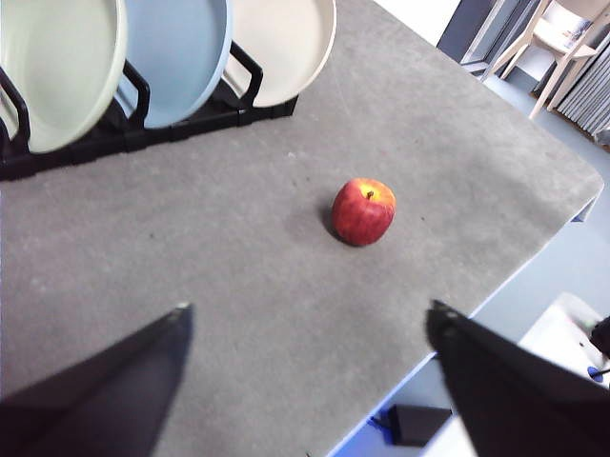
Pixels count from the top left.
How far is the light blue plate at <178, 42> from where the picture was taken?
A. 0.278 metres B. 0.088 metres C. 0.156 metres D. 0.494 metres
D.
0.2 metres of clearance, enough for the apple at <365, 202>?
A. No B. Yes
B.
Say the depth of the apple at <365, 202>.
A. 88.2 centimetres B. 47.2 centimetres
B.
